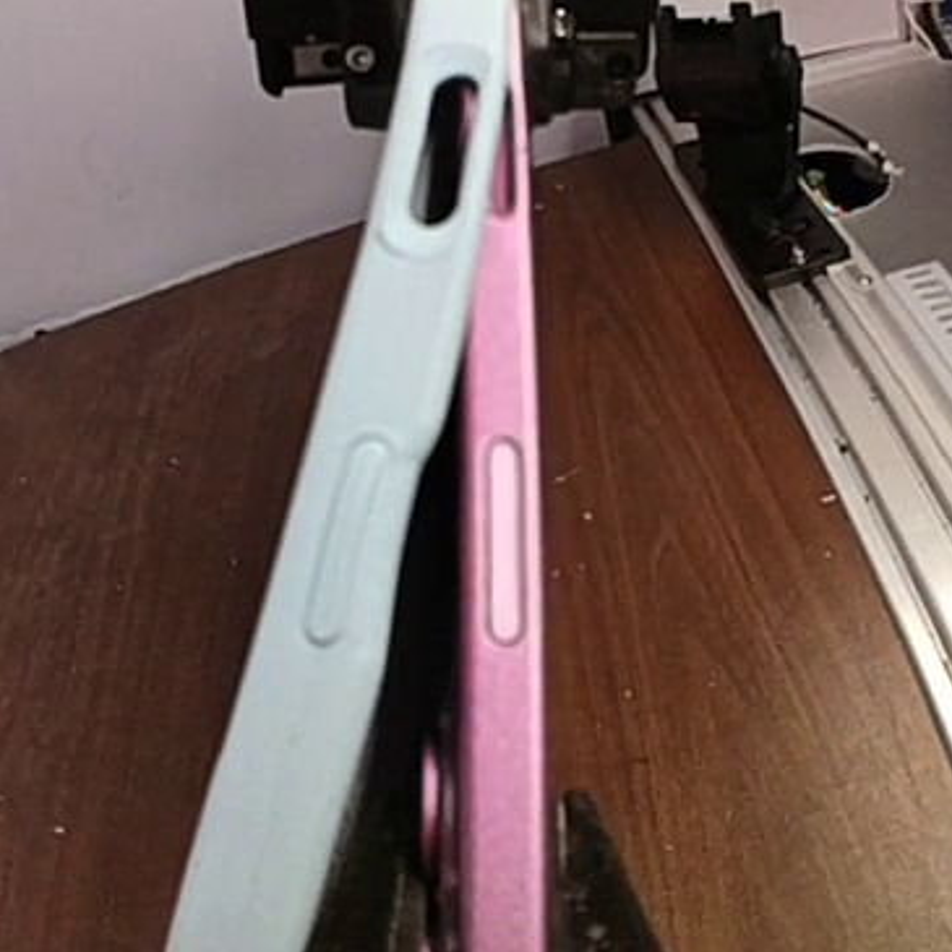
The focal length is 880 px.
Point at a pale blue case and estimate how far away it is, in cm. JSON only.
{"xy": [298, 736], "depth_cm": 6.8}
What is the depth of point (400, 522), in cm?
7.5
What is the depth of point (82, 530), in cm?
54.8
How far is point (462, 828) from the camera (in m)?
0.066
